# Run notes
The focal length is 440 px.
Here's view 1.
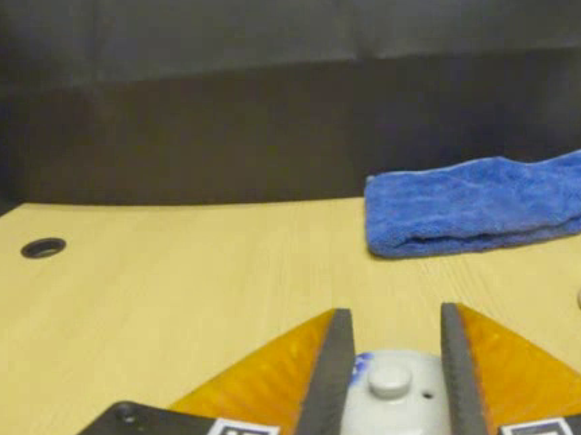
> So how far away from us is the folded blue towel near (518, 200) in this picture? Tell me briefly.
The folded blue towel near (518, 200) sits about 38.1 centimeters away.
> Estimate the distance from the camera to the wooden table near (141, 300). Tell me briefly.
Roughly 34.3 centimeters from the viewpoint.
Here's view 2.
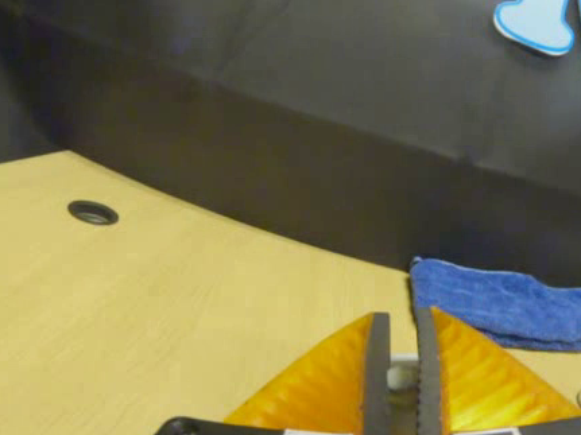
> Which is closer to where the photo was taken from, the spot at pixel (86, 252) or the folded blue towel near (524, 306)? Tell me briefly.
The spot at pixel (86, 252), it seems.
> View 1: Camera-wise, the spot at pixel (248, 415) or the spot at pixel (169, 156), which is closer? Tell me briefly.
Pretty sure it's the spot at pixel (248, 415).
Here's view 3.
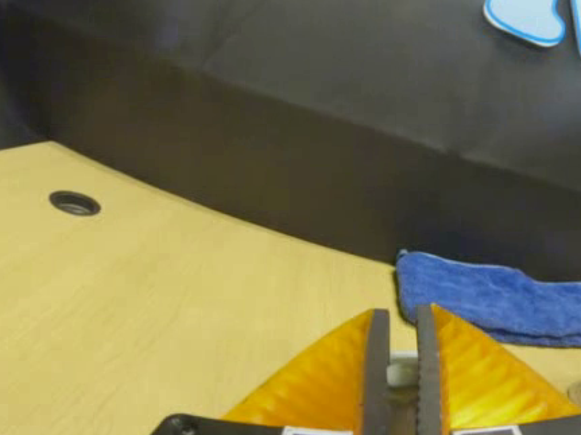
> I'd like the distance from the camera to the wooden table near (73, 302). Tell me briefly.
The wooden table near (73, 302) sits about 28.7 centimeters away.
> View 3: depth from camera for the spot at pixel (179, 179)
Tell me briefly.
About 56.2 centimeters from the camera.
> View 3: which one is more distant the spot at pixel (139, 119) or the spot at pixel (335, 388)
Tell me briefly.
the spot at pixel (139, 119)
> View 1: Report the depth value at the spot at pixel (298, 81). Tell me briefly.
46.9 centimeters.
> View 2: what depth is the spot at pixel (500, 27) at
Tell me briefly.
Roughly 44.6 centimeters from the viewpoint.
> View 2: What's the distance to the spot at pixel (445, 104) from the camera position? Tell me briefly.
The depth is 48.9 centimeters.
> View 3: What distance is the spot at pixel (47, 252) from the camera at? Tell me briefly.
That's 33.4 centimeters.
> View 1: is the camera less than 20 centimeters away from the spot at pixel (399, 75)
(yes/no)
No
